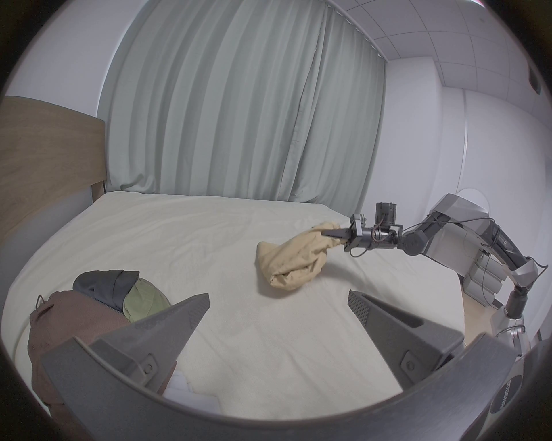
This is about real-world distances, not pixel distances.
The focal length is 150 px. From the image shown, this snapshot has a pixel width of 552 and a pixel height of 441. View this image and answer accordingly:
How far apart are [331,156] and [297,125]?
0.504 metres

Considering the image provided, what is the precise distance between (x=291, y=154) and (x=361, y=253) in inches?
38.99

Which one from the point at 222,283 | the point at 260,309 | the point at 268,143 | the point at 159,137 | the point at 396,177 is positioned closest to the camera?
the point at 260,309

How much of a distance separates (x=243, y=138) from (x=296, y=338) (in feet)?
3.916

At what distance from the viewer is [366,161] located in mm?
1717

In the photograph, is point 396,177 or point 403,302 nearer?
point 403,302

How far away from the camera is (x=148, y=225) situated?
18.08 inches

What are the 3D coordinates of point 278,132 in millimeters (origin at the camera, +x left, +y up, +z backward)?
(-24, 740, -1128)

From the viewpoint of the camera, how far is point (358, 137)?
151.3 cm

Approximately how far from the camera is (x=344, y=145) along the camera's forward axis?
146.4cm

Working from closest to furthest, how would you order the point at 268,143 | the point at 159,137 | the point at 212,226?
the point at 212,226
the point at 159,137
the point at 268,143

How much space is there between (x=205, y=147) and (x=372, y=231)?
1.083 metres

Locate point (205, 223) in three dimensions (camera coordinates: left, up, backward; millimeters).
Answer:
(299, -11, -599)

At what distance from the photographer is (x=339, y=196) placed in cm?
176.8

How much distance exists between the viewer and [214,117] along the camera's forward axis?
33.72 inches

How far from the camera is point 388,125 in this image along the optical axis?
151.9 centimetres

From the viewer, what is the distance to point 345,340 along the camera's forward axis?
0.772 ft

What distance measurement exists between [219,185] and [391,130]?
226.3 centimetres

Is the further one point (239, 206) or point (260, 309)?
point (239, 206)

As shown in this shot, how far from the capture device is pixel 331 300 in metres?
0.341

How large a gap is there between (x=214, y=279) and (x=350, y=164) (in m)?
1.862

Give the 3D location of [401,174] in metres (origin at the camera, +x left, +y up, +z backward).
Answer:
(-1.636, 0.608, -1.529)

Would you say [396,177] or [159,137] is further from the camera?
[396,177]
